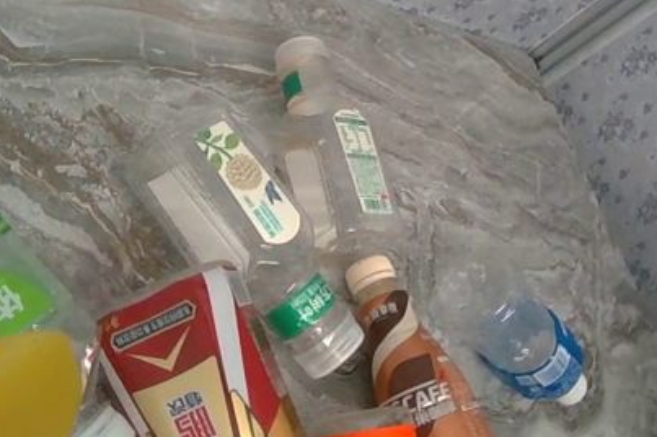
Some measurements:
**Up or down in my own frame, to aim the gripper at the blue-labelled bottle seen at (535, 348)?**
down

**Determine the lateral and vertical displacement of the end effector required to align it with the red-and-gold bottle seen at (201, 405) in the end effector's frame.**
left 7.8 cm, down 15.1 cm

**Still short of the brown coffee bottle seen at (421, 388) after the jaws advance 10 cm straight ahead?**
yes

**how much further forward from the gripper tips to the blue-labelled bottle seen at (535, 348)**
about 27.5 cm

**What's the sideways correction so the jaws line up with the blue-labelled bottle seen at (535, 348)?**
right 10.6 cm

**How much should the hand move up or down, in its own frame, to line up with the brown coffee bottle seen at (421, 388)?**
down 22.5 cm

